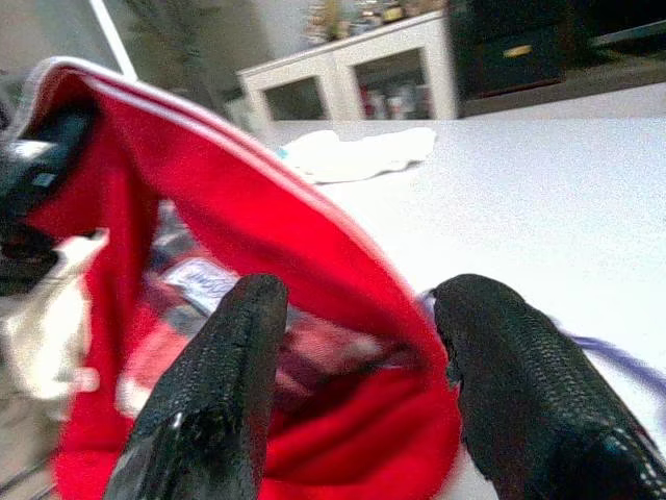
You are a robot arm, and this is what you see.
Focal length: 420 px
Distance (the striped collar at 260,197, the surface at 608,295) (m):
0.257
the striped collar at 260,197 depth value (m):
0.172
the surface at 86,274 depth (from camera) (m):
0.203
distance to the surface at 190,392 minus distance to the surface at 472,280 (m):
-0.033
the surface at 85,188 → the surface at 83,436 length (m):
0.118
